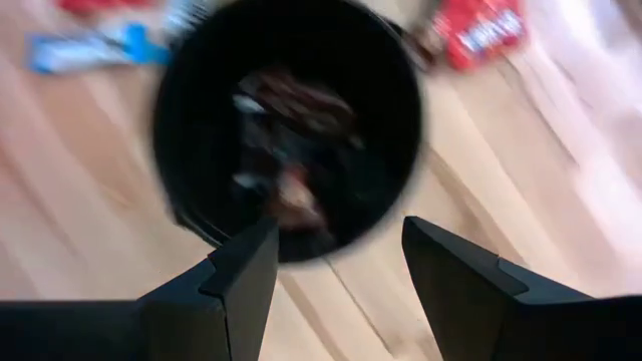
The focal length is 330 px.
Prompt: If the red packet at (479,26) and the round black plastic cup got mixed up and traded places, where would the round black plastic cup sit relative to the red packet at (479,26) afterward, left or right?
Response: right

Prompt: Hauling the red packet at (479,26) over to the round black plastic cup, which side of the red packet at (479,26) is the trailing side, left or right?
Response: right

